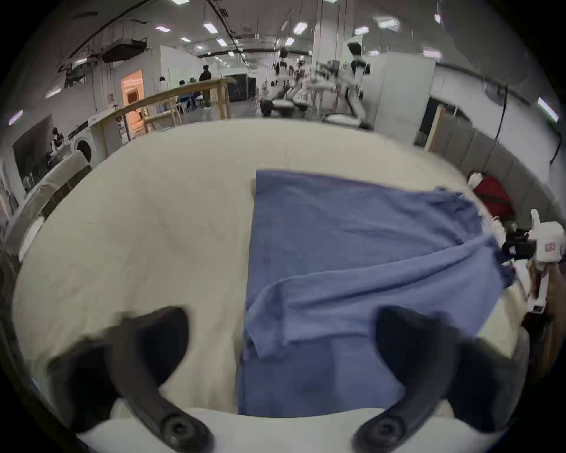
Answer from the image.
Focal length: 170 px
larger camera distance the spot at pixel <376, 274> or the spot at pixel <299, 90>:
the spot at pixel <299, 90>
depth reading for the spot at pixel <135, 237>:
17 cm
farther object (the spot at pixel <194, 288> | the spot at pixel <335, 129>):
the spot at pixel <335, 129>
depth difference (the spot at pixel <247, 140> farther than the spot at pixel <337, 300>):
31 cm
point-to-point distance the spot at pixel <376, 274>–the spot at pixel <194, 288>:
19 cm
